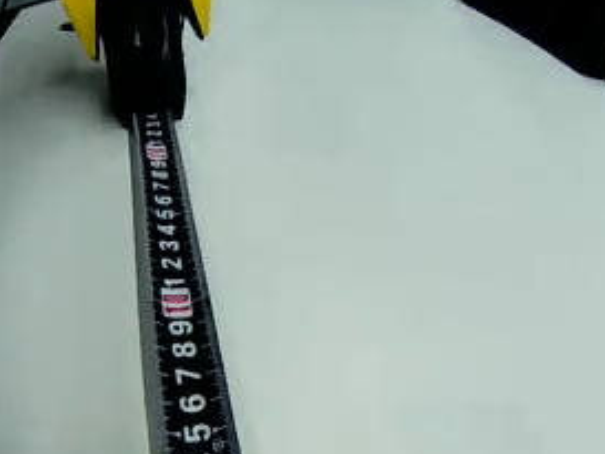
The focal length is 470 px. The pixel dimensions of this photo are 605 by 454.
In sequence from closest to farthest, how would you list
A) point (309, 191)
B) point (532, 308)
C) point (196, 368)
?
point (196, 368)
point (532, 308)
point (309, 191)

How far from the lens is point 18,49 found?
0.38 metres

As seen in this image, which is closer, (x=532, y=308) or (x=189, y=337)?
(x=189, y=337)

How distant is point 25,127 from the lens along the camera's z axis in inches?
10.44

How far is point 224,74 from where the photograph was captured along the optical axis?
319 millimetres

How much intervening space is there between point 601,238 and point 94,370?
27.5 cm

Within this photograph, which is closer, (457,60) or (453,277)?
(453,277)

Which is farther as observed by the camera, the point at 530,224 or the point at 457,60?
the point at 457,60

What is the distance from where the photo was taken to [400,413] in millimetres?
151

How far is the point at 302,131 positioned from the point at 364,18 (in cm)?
24.7

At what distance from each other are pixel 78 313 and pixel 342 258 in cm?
11.0

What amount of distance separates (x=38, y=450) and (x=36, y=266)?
8.6 centimetres

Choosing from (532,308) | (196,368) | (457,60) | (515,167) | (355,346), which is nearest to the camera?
(196,368)

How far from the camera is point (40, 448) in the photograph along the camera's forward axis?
0.408ft

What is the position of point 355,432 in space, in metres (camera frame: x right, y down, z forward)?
(0.019, 0.066, 0.144)

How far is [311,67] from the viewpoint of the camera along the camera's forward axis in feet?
1.11

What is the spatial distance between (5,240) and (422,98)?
27.5 centimetres

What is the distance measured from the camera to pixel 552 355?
176 millimetres

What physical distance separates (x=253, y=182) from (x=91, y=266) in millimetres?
88

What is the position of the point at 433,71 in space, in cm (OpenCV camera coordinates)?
(10.9, -12.9, 36.1)

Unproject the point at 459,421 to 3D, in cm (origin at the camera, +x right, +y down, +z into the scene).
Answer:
(5.8, 6.5, 15.1)

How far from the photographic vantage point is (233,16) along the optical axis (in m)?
0.42

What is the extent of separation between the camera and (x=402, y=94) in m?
0.32
